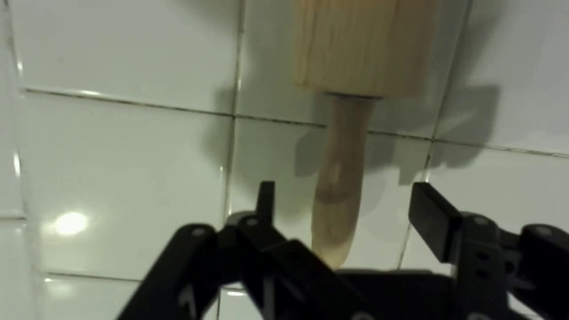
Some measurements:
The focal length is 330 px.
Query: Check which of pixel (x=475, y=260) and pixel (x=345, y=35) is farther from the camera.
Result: Pixel (x=345, y=35).
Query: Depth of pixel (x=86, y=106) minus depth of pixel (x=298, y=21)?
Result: Around 4.5 cm.
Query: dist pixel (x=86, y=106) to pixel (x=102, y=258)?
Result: Around 9.1 cm.
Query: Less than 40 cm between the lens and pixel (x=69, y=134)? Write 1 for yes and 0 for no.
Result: 1
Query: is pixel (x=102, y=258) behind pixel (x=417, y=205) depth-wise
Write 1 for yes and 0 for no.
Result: 1
